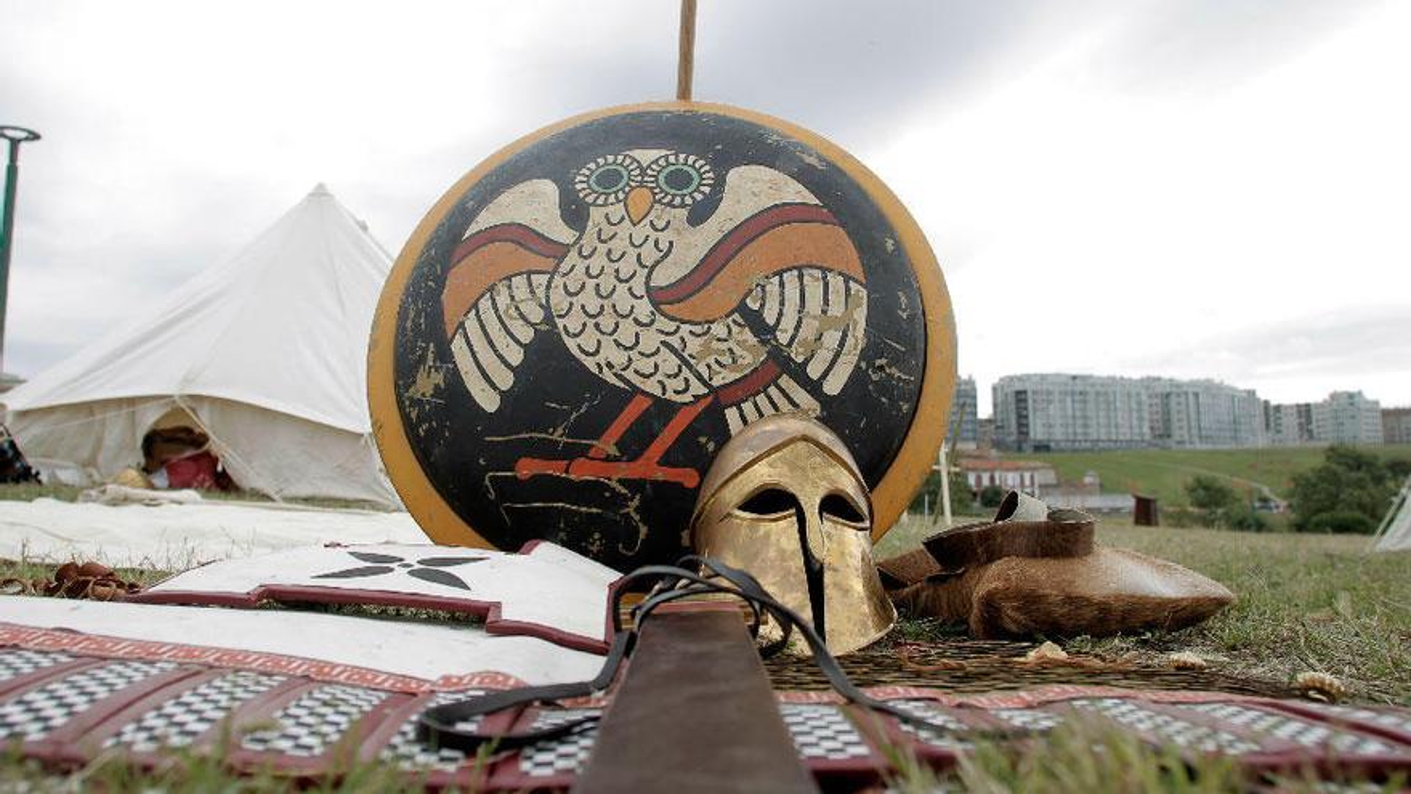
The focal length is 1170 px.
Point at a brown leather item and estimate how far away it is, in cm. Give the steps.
Position in the image: (1044, 579)
Edge pixels: (877, 563), (1233, 595)
Size in the image = sqrt((1233 - 877)^2 + (595 - 563)^2) = 357 px
Actual size ≈ 48.6 cm
Distance = focal length * actual size / size in the image = 1170 * 48.6 / 357 = 159.3 cm
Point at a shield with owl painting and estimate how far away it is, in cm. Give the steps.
Position in the image: (648, 329)
Edge pixels: (369, 392), (937, 267)
Size in the image = sqrt((937 - 369)^2 + (392 - 267)^2) = 582 px
Actual size ≈ 86.2 cm
Distance = focal length * actual size / size in the image = 1170 * 86.2 / 582 = 173.3 cm
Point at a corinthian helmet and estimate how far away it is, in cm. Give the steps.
Position in the image: (797, 526)
Edge pixels: (736, 433), (871, 642)
Size in the image = sqrt((871 - 736)^2 + (642 - 433)^2) = 249 px
Actual size ≈ 31.4 cm
Distance = focal length * actual size / size in the image = 1170 * 31.4 / 249 = 147.5 cm
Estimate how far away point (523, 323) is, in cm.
171.8
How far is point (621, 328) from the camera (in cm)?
169.5
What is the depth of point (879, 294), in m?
1.745
